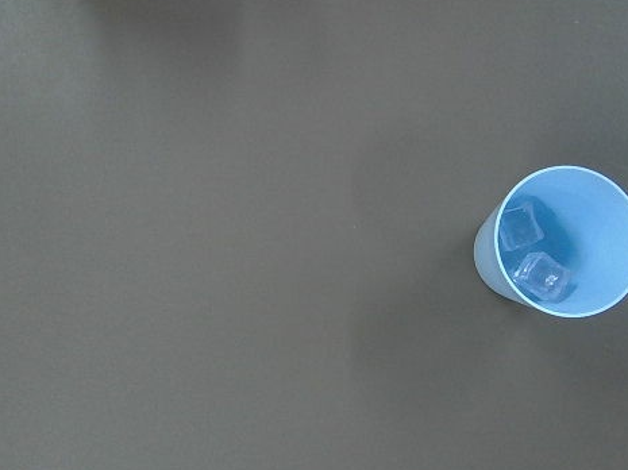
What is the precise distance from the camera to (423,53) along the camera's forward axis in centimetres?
41.0

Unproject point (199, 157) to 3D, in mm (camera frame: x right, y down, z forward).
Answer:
(-73, -50, 403)

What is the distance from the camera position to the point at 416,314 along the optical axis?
0.392m

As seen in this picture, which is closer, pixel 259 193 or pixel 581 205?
pixel 581 205

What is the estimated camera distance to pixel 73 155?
1.321ft

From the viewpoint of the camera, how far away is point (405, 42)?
16.16 inches

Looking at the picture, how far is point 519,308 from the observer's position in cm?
39.3

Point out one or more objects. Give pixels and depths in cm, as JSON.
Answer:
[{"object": "light blue cup", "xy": [561, 242], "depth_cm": 37.3}]

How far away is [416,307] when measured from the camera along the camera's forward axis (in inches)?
15.46

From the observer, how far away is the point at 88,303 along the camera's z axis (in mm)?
393

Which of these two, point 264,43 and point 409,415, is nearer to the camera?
point 409,415

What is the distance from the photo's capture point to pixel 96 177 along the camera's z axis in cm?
40.1

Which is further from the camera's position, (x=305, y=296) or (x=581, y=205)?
(x=305, y=296)

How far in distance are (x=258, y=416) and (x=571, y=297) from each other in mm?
197

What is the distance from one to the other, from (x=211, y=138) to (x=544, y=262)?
217 millimetres

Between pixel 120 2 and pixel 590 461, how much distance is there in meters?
0.417

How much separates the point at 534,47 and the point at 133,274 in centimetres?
29.7

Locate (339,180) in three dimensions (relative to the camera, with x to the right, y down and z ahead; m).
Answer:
(0.016, -0.035, 0.401)
